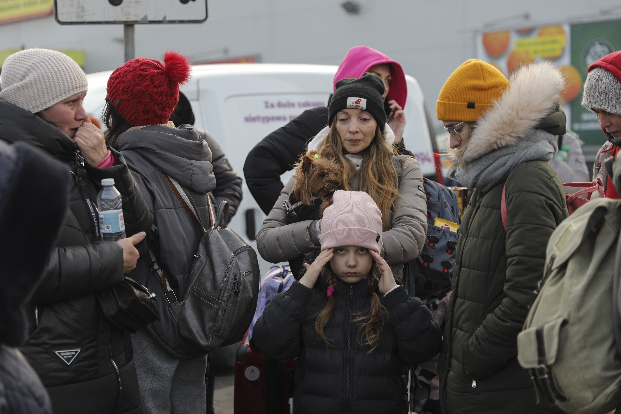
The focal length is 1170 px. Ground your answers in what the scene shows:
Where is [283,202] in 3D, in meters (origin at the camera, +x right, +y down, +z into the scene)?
(-0.13, -0.02, 5.46)

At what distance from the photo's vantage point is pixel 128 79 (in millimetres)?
4891

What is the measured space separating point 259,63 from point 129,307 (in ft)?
22.3

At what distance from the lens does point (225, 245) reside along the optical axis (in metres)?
4.97

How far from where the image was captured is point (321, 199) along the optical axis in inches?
207

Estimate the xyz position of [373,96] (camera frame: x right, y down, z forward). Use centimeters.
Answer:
(30, -53, 555)

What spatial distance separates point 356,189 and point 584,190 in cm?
122

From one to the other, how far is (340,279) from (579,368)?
7.00 ft

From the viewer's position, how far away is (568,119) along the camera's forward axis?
21.7 m

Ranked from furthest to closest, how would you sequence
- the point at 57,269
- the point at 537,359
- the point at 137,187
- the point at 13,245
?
the point at 137,187 → the point at 57,269 → the point at 537,359 → the point at 13,245

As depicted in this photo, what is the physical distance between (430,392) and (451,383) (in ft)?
4.05

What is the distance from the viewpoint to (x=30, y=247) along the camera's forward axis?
1.87m

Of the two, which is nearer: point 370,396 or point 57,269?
point 57,269

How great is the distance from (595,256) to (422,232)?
7.37 feet

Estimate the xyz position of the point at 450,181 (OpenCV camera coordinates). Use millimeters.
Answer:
(1683, -305, 14062)

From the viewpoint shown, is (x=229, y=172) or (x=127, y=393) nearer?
(x=127, y=393)

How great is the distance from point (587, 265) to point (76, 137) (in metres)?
2.01

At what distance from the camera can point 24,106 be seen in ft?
12.8

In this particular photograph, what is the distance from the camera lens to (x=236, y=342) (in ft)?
16.3

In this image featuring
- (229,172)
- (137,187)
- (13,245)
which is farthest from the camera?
(229,172)

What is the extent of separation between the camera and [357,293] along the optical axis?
485 centimetres

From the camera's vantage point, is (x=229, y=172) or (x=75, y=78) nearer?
(x=75, y=78)

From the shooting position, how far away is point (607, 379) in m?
2.82
